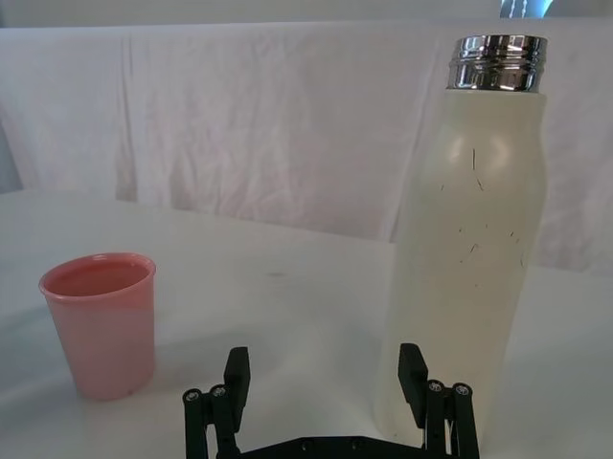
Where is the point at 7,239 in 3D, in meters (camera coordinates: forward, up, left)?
(0.524, -0.006, 0.425)

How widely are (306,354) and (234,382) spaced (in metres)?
0.165

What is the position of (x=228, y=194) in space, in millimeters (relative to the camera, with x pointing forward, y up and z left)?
(699, 76, 151)

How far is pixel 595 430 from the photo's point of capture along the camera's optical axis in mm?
247

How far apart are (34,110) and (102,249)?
1.702 feet

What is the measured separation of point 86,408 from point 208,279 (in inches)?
7.71

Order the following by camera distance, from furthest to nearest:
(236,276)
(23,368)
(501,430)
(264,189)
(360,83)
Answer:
(264,189) → (360,83) → (236,276) → (23,368) → (501,430)

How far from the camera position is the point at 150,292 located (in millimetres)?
256

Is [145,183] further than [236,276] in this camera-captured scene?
Yes

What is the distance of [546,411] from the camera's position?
0.260m

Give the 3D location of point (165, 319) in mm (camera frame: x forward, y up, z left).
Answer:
(349, -79, 134)

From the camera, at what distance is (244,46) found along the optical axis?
60.5 centimetres

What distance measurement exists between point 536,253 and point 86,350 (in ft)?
1.887

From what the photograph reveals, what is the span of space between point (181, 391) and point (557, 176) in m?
0.536

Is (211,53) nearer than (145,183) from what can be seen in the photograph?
Yes

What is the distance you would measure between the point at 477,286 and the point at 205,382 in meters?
0.202

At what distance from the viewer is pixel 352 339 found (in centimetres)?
33.3

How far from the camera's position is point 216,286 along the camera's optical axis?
415 mm

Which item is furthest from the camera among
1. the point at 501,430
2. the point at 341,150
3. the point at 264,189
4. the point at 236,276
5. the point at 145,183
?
the point at 145,183

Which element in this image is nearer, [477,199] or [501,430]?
[477,199]

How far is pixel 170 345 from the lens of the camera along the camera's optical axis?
0.314 m

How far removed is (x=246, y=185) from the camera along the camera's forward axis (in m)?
0.680

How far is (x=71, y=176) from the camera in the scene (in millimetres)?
818
